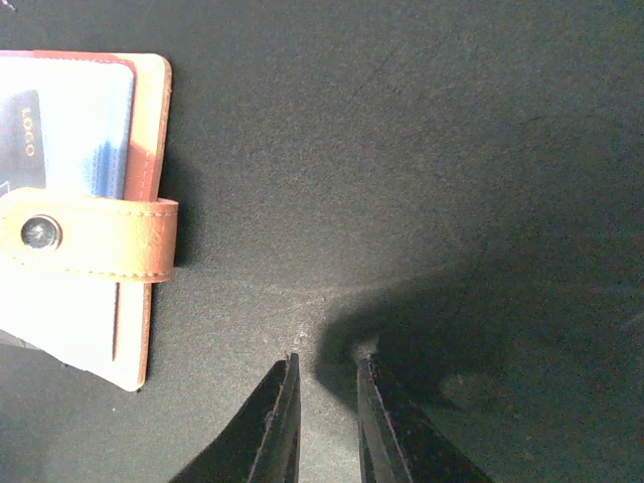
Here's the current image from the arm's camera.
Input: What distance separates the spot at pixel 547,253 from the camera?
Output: 7.9 cm
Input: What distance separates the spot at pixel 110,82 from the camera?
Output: 10.9 cm
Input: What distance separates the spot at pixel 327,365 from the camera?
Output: 10.1 cm
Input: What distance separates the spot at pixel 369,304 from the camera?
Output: 9.5 cm
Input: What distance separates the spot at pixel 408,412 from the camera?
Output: 6.6 cm
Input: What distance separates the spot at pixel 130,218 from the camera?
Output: 9.9 cm
